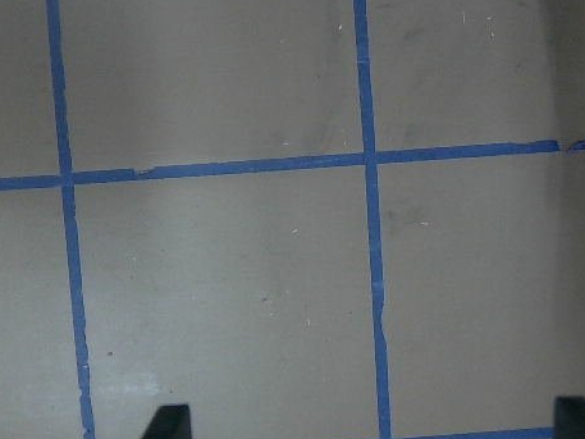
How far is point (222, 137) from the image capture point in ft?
1.568

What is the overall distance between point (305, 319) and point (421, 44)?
0.241 metres

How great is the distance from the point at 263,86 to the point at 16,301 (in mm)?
265

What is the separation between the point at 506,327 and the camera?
1.592 ft

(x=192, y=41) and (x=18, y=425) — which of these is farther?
(x=18, y=425)

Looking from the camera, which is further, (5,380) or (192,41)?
(5,380)

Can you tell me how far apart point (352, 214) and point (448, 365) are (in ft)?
0.487

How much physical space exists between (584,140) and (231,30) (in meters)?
0.297

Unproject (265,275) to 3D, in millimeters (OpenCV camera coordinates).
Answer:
(-22, 46, 488)

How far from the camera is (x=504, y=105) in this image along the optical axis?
46.8 centimetres

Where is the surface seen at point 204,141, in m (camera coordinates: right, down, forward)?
(-0.070, -0.063, 0.479)

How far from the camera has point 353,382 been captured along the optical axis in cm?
49.3

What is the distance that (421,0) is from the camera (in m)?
0.463

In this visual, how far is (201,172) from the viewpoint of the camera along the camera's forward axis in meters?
0.481

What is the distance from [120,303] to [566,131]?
0.387 meters

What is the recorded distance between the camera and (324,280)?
0.486 meters

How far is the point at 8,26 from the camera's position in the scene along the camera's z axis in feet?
1.558

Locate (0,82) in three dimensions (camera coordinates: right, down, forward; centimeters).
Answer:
(-23.0, -10.9, 47.9)

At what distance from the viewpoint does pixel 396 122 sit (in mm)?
473

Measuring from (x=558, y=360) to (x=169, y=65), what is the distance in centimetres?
39.7
